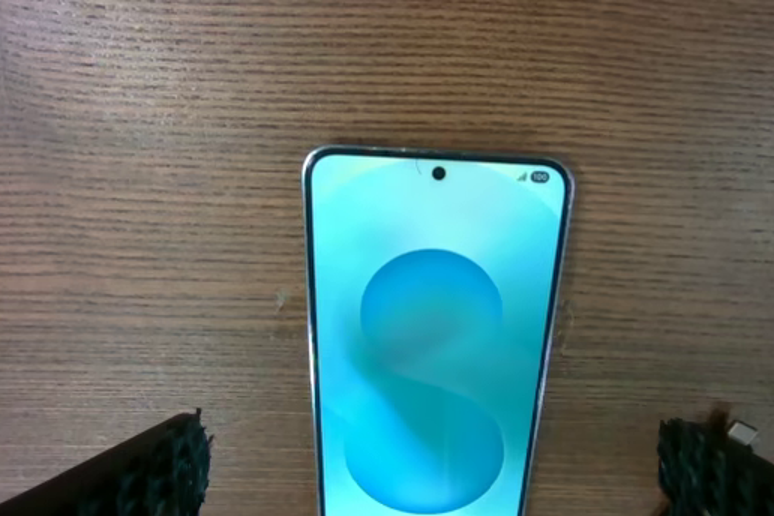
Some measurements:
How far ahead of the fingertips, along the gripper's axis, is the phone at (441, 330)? Around 4.9 cm to go.
